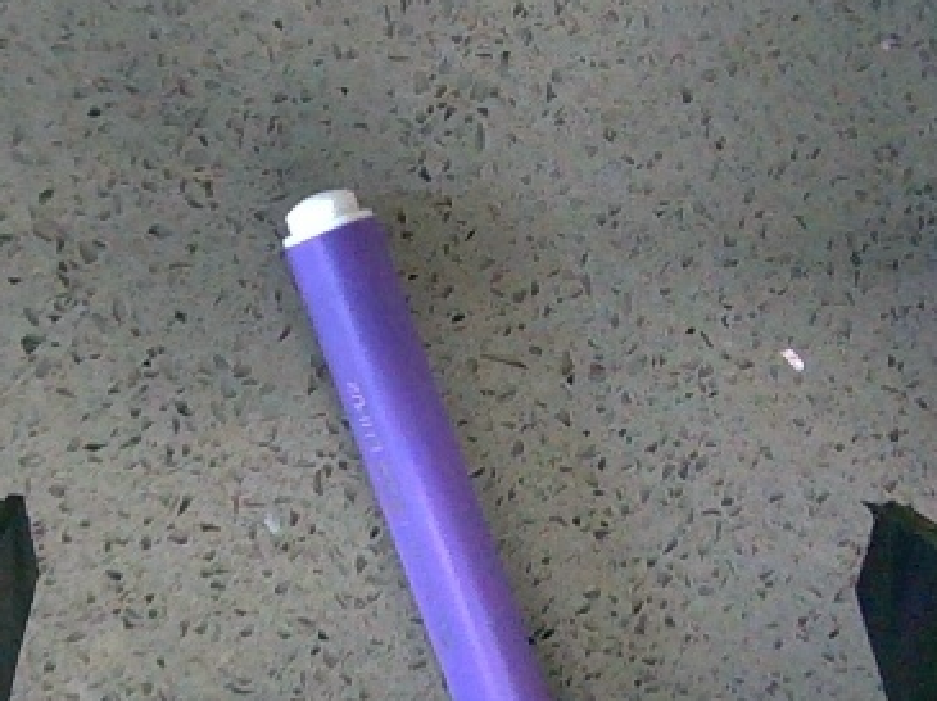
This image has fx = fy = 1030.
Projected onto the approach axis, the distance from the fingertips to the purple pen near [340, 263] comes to 6.5 centimeters.
